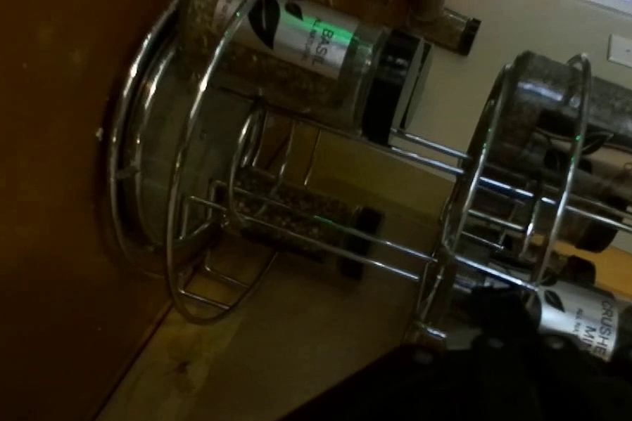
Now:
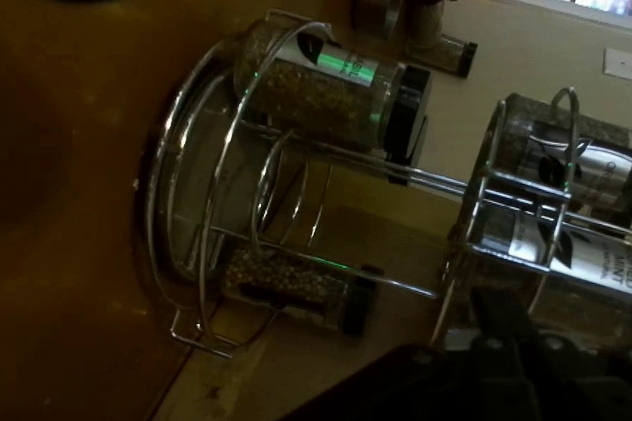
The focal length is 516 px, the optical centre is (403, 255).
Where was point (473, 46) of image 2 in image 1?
[476, 23]
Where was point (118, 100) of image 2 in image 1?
[79, 36]
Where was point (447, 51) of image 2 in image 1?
[449, 26]
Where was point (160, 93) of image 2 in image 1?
[128, 35]
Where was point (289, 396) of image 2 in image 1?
[263, 374]
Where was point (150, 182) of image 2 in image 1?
[113, 134]
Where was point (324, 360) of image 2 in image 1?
[302, 338]
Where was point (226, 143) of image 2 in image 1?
[201, 94]
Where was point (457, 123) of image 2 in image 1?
[454, 101]
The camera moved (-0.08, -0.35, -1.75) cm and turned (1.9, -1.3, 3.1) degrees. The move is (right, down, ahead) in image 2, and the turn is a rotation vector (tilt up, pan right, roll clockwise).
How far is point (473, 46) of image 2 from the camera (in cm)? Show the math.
In image 1: (476, 23)
Lens distortion: small
With the camera's turn undone = (476, 23) rotated by (-1.9, 1.3, -3.1) degrees = (475, 39)
Disparity in y = 39 - 46 = -7 px, too small to triangulate
Depth ≈ 66.7 cm
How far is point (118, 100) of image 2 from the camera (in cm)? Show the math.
In image 1: (79, 36)
Lens distortion: small
With the camera's turn undone = (79, 36) rotated by (-1.9, 1.3, -3.1) degrees = (89, 76)
Disparity in x = 89 - 118 = -29 px
Pixels from centre = 89 - 403 = -314 px
Depth = (focal length * move right - pixels from centre * move ahead) / disparity = (516 * (-0.08) - (-314) * (-1.75)) / (-29) = (-41.28 - 549.5) / (-29) = -590.78 / (-29) = 20.4 cm
